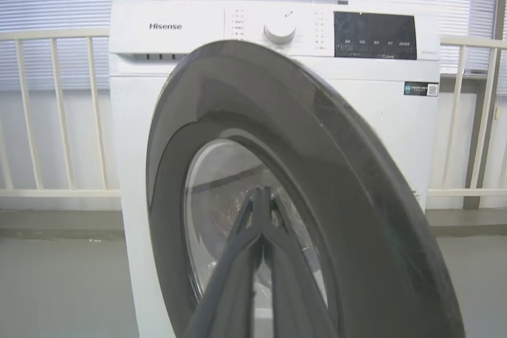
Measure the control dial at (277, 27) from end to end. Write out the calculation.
True size ≈ 5.4 cm
Opposite edges: (264, 27), (296, 27)
Apparent size = 296 - 264 = 32 px
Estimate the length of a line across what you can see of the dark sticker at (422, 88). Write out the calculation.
True size ≈ 6.6 cm
Opposite edges: (404, 88), (438, 89)
Apparent size = sqrt((438 - 404)^2 + (89 - 88)^2) = 34 px
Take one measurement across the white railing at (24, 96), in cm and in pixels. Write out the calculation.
True size ≈ 75.7 cm
Opposite edges: (20, 32), (32, 197)
Apparent size = sqrt((32 - 20)^2 + (197 - 32)^2) = 165 px
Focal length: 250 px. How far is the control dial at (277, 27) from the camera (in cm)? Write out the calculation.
Depth = focal length * true size / apparent size = 250 * 5.4 / 32 = 42.2 cm
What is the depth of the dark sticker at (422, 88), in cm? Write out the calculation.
Depth = focal length * true size / apparent size = 250 * 6.6 / 34 = 48.5 cm
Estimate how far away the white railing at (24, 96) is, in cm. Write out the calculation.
Depth = focal length * true size / apparent size = 250 * 75.7 / 165 = 114.7 cm
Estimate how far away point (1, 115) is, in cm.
111.9
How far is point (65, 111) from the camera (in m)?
1.15
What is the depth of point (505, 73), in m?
1.17
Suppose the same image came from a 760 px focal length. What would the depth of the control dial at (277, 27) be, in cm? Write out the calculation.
Depth = focal length * true size / apparent size = 760 * 5.4 / 32 = 128.2 cm
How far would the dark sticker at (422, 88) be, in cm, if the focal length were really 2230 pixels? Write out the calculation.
Depth = focal length * true size / apparent size = 2230 * 6.6 / 34 = 432.9 cm
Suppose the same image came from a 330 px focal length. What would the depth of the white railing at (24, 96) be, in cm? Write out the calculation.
Depth = focal length * true size / apparent size = 330 * 75.7 / 165 = 151.4 cm
